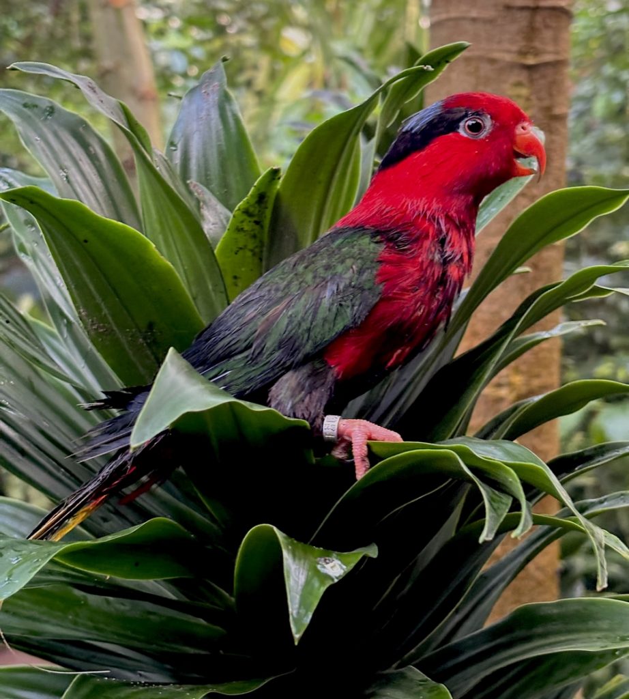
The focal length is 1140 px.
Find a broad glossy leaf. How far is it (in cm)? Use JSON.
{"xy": [158, 202], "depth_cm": 36.9}
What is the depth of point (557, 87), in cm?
49.4
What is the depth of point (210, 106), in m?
0.417
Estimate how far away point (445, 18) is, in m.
0.501
